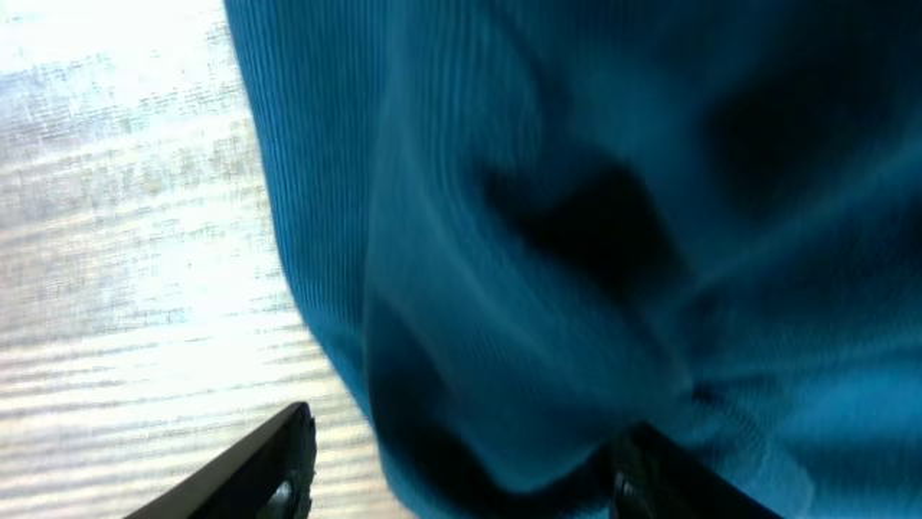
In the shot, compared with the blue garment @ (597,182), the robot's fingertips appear lower.
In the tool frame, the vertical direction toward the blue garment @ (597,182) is up.
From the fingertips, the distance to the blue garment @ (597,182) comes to 0.06m.
